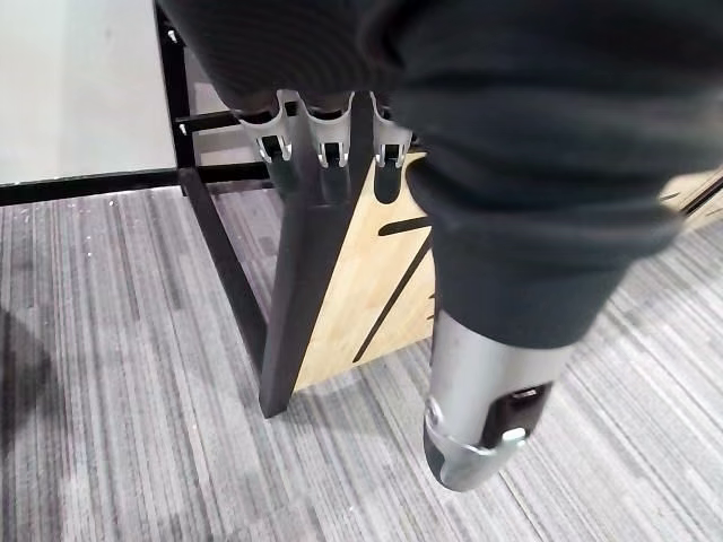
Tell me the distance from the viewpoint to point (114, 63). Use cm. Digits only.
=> 76.3
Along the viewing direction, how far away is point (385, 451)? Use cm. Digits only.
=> 65.3
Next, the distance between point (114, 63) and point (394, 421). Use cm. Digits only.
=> 99.5
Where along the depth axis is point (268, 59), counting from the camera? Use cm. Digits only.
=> 7.0
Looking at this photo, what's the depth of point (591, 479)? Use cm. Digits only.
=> 69.5
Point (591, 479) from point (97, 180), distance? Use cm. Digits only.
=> 136.6
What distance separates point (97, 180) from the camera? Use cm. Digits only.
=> 90.4
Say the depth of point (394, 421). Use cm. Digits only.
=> 69.0
